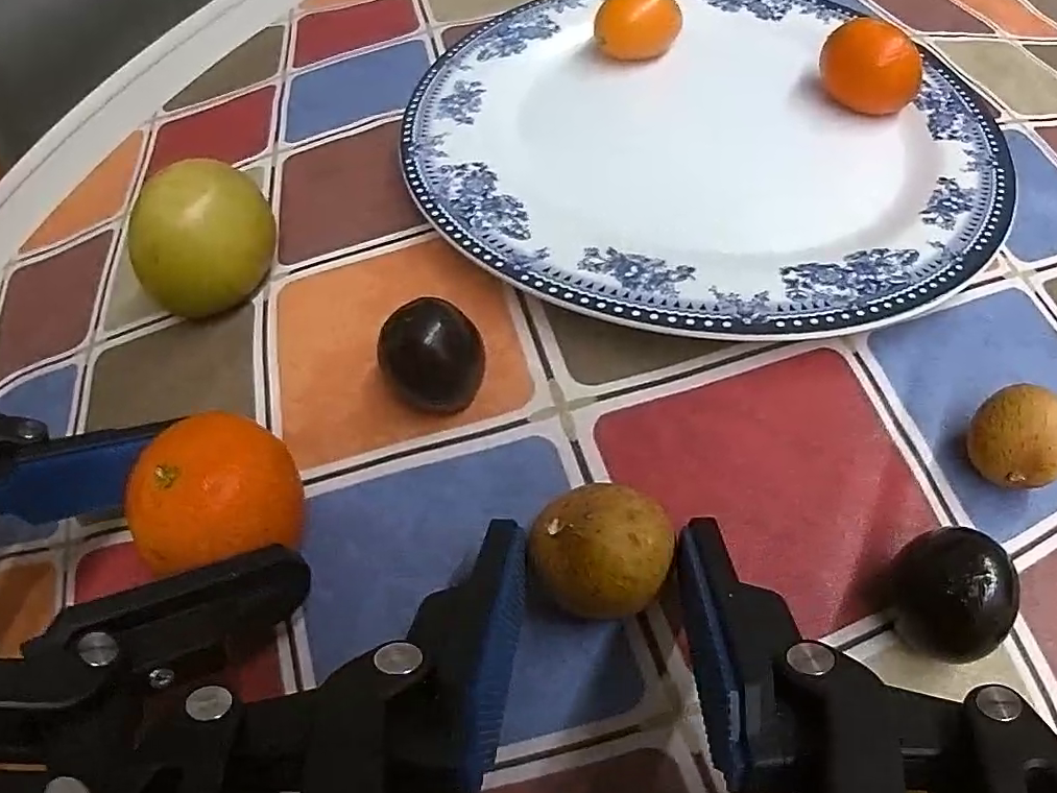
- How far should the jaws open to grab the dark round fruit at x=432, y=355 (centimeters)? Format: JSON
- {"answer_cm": 2.8}
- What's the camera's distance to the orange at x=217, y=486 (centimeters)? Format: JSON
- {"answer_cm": 10.5}
